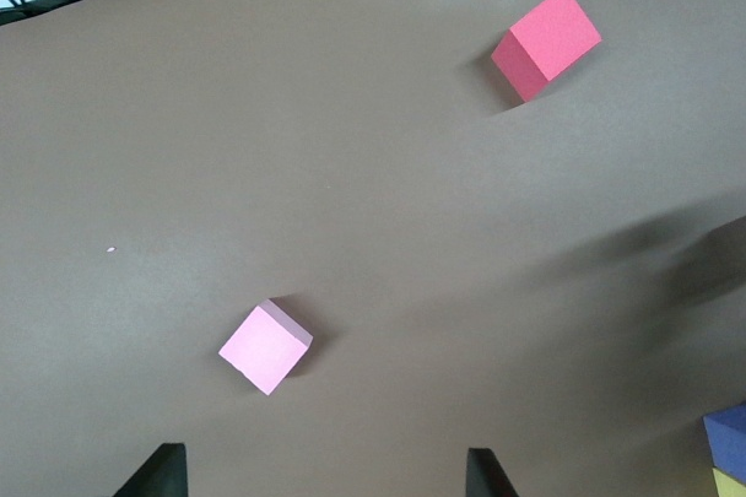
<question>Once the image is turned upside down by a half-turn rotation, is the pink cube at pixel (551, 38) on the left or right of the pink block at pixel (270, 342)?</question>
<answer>left</answer>
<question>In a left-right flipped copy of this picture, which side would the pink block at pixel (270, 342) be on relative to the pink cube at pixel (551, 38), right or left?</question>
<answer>right</answer>
